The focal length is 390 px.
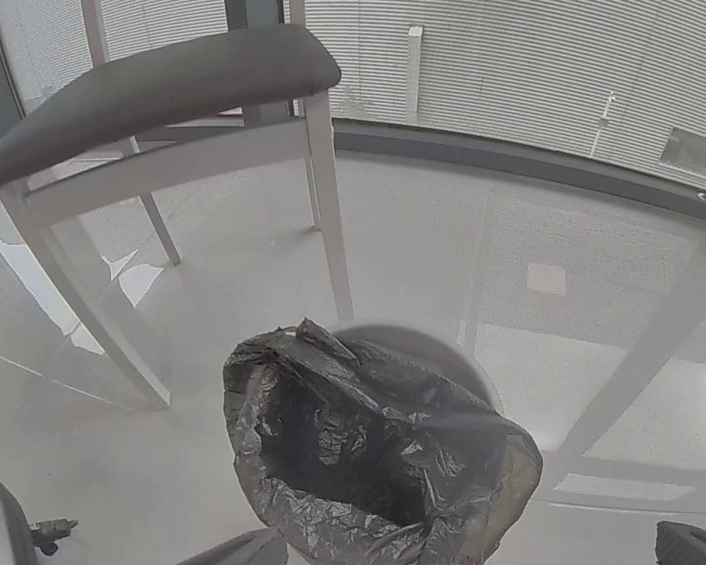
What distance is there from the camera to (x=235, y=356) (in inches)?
15.10

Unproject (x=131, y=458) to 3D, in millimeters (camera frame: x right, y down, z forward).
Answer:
(-364, 258, 567)

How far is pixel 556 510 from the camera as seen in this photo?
426 millimetres

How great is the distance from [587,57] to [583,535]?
109.3 cm

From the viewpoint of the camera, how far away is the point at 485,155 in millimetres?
1051

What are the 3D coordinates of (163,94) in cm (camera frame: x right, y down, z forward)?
(-17.8, -17.0, 34.3)

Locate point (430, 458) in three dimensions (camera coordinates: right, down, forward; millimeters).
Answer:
(56, 136, 281)

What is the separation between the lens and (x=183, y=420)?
60.7cm

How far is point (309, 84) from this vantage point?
0.355 m

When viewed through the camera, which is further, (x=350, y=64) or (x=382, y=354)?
(x=350, y=64)

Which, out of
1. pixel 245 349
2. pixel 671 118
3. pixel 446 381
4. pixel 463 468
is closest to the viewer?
pixel 463 468

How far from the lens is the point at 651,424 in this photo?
483 millimetres

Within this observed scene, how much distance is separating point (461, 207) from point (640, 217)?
1.717 feet

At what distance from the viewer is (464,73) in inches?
39.67

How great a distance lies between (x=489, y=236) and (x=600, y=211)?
36.7 centimetres

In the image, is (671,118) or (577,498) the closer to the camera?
(577,498)

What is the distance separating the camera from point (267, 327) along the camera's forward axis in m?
0.732

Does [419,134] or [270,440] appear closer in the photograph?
[270,440]

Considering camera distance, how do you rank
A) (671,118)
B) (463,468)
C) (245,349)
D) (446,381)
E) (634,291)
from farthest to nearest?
(671,118) → (634,291) → (245,349) → (446,381) → (463,468)

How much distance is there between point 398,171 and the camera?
1.103 metres

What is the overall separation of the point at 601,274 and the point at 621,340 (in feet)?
0.629

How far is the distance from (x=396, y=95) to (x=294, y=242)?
0.564m

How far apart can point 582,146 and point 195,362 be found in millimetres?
1124
